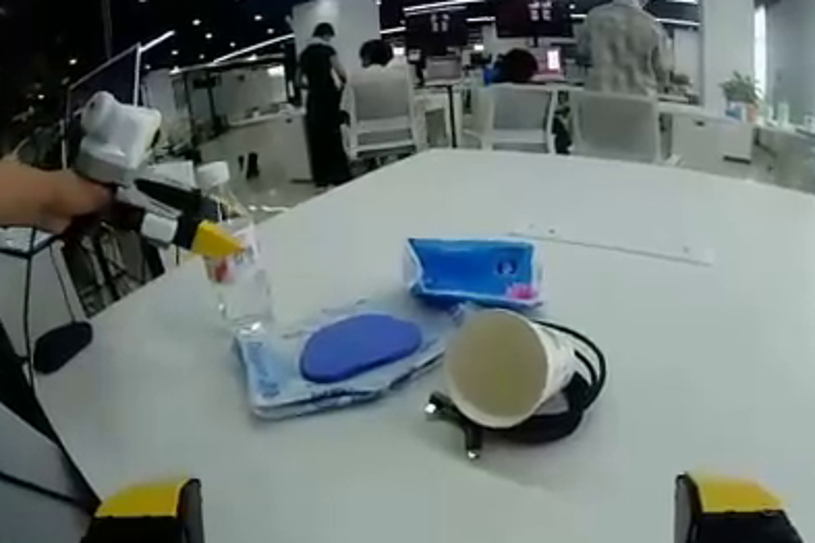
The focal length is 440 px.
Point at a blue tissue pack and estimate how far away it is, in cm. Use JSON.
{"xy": [486, 272], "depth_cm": 44.6}
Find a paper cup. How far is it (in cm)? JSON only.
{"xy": [509, 365], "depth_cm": 25.7}
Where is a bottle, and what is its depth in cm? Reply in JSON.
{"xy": [237, 274], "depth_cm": 38.6}
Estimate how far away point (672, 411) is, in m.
0.289
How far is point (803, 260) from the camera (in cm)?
48.6
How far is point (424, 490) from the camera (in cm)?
25.5
